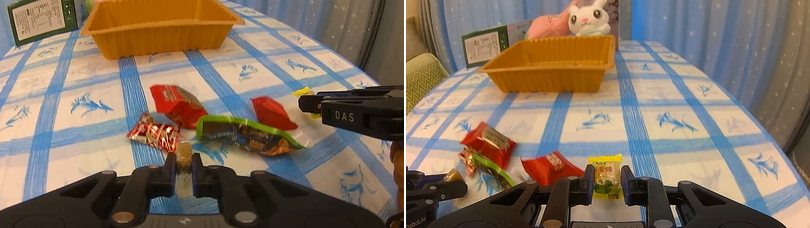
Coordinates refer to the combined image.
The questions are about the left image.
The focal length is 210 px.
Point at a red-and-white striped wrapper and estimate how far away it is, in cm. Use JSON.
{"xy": [158, 135], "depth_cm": 19.5}
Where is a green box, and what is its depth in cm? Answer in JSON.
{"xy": [43, 14], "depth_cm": 42.3}
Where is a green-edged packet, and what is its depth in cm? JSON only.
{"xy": [246, 135], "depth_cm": 18.2}
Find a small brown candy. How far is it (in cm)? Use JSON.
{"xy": [184, 155], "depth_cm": 14.4}
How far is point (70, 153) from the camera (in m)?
0.190
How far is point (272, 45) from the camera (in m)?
0.402
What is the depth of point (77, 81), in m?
0.292
